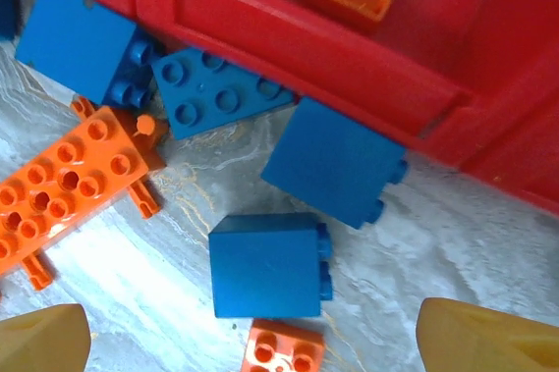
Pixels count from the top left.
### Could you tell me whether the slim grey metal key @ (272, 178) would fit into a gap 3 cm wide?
Not in this picture

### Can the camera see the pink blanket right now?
No

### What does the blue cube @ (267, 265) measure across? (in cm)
4.4 cm

